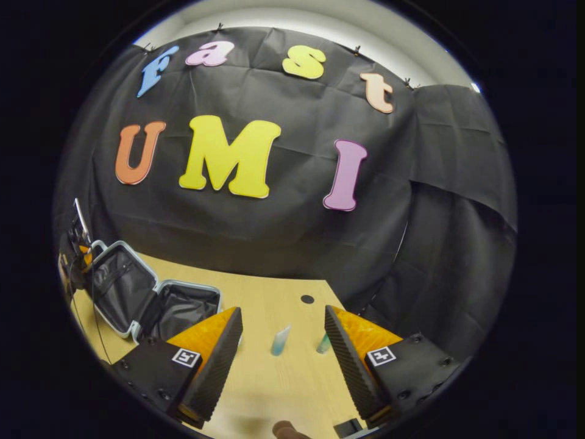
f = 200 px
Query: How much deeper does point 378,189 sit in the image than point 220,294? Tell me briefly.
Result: 33.0 cm.
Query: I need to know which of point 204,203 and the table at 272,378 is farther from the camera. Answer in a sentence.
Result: I think point 204,203.
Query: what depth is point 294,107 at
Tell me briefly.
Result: Roughly 68.2 cm.
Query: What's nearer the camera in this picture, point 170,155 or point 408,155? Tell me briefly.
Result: point 170,155
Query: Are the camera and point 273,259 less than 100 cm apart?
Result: yes
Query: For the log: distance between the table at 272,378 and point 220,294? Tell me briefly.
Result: 32.8 cm or so.
